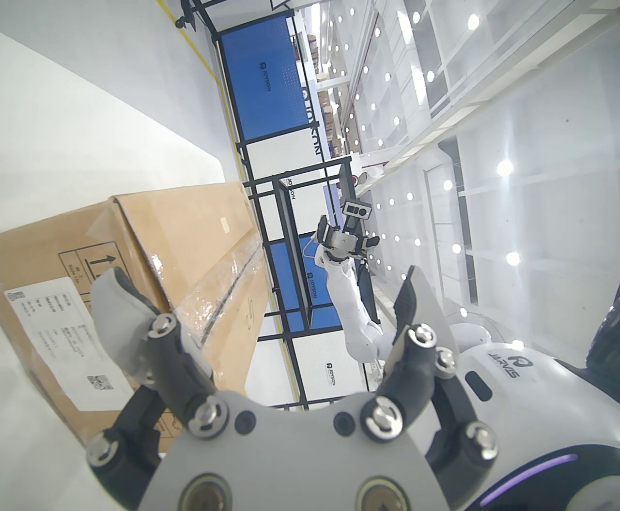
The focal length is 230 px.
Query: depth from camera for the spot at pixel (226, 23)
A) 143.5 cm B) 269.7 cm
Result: B
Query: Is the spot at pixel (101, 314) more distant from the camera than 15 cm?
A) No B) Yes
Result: A
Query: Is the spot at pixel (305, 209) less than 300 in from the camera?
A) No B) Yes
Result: B
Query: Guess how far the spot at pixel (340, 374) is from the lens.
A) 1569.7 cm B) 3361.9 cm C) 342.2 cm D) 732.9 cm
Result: C
